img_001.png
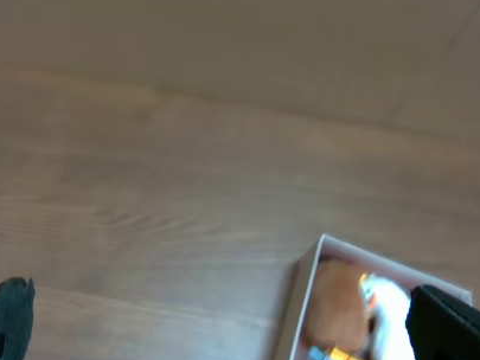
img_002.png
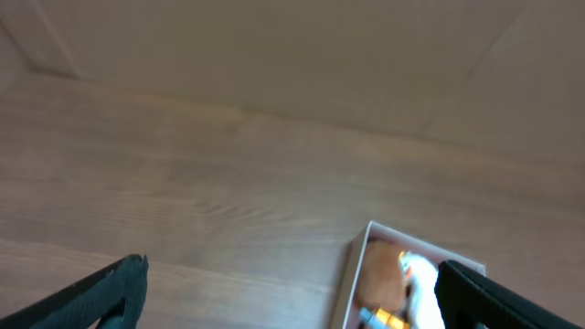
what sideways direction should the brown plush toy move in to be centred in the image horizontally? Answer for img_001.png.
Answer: left
